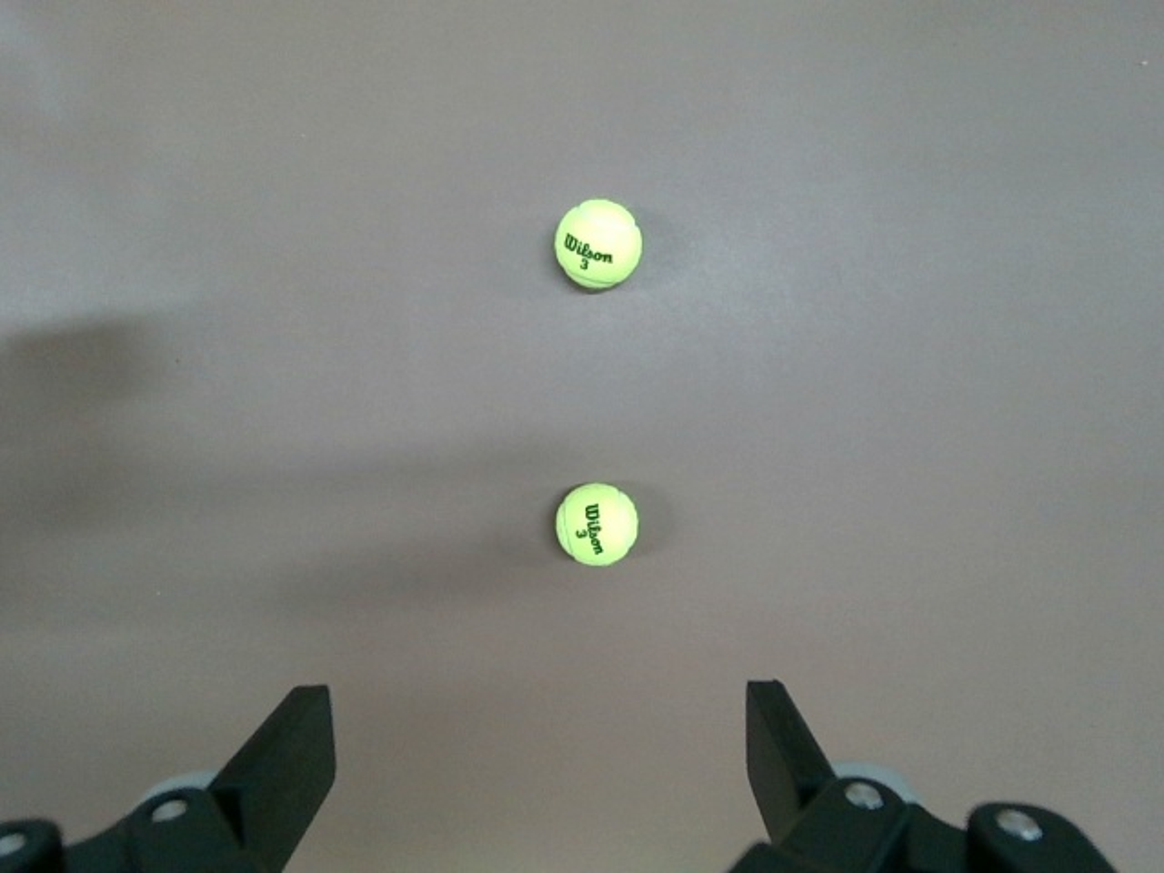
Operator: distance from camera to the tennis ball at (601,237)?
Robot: 54cm.
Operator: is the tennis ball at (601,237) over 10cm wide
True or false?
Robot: False.
